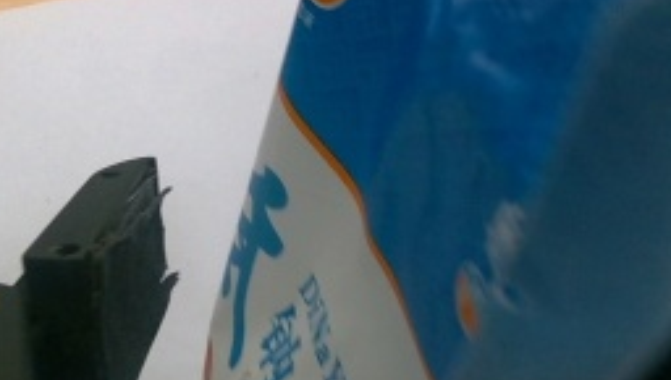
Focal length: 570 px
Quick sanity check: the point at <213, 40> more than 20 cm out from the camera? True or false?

true

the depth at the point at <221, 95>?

about 33.9 cm

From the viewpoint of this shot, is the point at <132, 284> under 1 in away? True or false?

false

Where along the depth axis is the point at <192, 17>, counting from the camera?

about 39.8 cm

